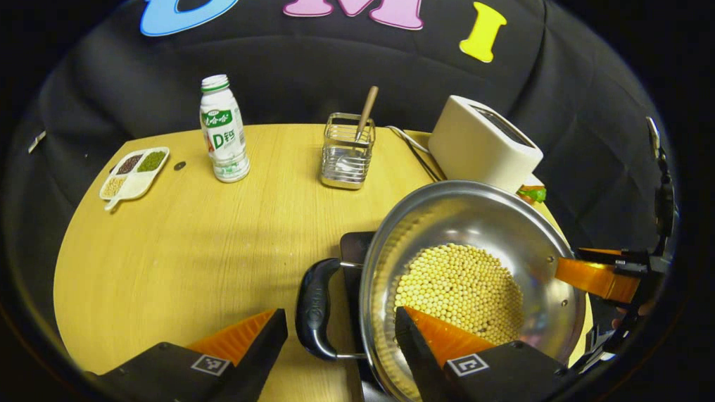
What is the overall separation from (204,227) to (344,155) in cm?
25.0

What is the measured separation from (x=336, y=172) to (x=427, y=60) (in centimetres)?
49.5

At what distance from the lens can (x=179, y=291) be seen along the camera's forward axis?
0.652 ft

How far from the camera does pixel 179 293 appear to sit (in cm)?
19.6

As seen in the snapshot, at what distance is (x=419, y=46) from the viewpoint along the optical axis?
1.528 feet

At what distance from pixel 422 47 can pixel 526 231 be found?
0.575m

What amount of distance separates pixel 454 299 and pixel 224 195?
1.224 ft

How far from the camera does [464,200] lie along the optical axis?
237 mm

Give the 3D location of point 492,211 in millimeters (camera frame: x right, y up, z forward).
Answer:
(169, -13, 245)

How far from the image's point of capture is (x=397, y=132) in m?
0.574

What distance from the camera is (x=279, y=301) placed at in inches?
8.88

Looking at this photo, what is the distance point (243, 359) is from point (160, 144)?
0.618 m

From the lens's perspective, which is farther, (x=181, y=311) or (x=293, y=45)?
(x=293, y=45)

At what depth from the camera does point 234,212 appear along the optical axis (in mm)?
307

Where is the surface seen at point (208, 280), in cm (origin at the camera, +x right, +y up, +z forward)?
(-18.6, -11.3, 22.3)

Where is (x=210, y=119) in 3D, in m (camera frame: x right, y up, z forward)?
(-0.205, 0.136, 0.251)

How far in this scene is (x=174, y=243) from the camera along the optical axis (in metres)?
0.244

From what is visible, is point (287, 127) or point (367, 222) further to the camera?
point (287, 127)

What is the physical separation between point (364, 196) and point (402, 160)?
0.521 ft

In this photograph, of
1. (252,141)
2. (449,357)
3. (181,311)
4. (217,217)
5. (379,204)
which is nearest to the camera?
(449,357)

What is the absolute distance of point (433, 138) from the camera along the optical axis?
488mm

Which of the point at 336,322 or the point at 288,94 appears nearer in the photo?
the point at 336,322

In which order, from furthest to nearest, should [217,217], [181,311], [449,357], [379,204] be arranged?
[379,204], [217,217], [181,311], [449,357]
